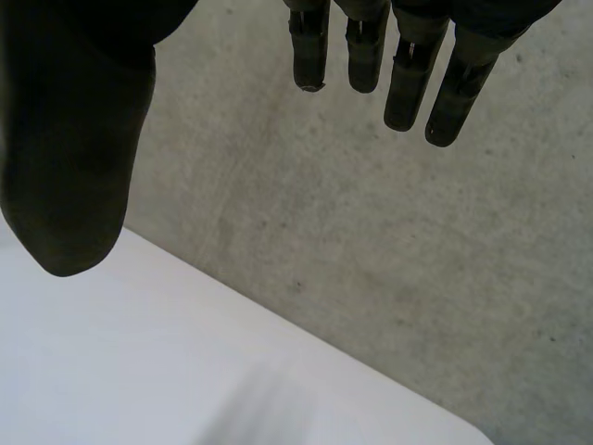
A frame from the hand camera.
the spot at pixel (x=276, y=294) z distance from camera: 28.8 in
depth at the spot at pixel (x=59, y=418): 14.1 in
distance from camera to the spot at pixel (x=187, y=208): 29.7 in
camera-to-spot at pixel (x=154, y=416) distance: 15.9 in
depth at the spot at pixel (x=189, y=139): 29.0 in
